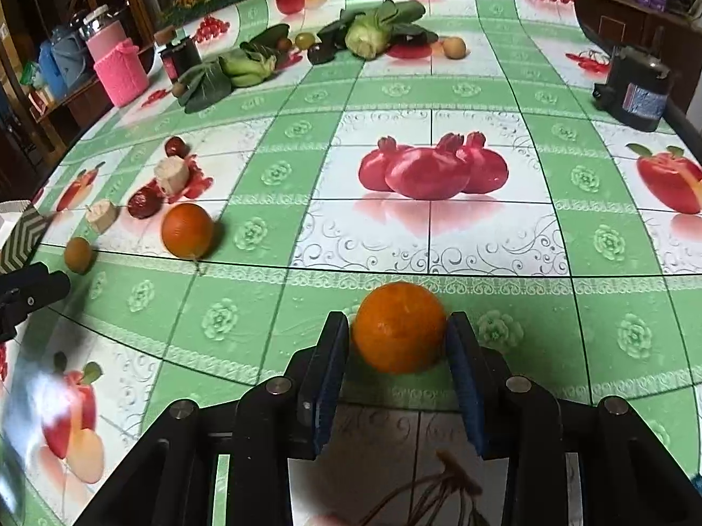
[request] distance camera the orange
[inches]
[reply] It's roughly 4.1 inches from the lens.
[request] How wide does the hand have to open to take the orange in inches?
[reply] 1.3 inches, roughly.
